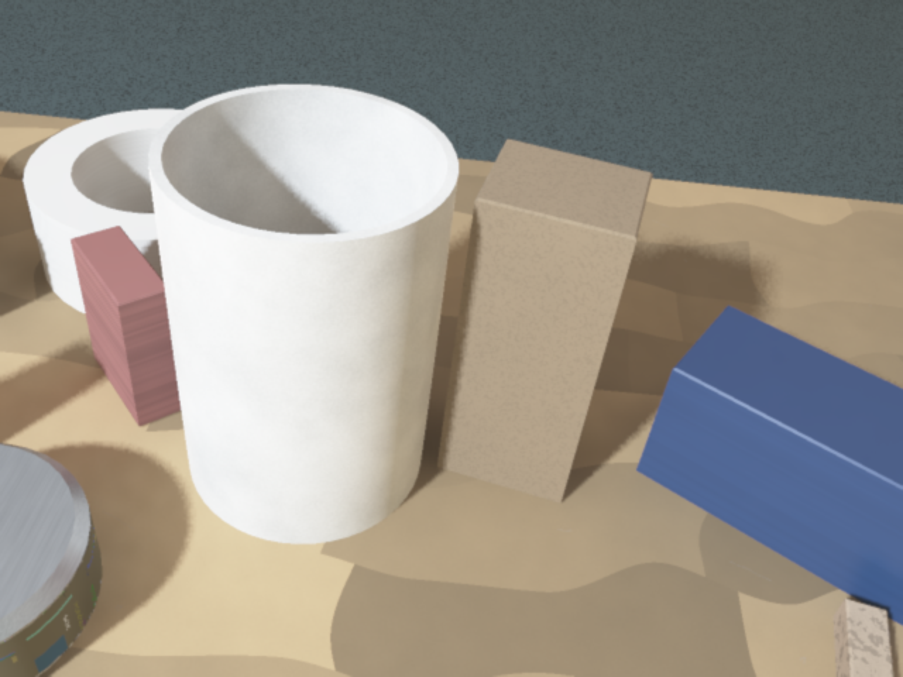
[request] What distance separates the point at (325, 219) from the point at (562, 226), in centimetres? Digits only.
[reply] 10.5
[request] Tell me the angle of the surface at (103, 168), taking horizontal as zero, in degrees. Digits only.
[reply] 90
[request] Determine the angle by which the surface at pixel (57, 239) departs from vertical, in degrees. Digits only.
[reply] 0
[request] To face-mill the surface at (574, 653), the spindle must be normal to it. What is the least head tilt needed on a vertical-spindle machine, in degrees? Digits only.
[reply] 0
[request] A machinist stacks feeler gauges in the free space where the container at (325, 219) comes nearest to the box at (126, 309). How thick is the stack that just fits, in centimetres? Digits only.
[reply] 0.9
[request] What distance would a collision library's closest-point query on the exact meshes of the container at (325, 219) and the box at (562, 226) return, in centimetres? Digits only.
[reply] 0.6
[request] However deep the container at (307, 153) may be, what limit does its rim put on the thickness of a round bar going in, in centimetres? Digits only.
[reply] 8.6
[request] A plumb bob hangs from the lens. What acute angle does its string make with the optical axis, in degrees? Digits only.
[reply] 49
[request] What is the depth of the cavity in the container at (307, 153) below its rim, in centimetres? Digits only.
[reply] 13.2
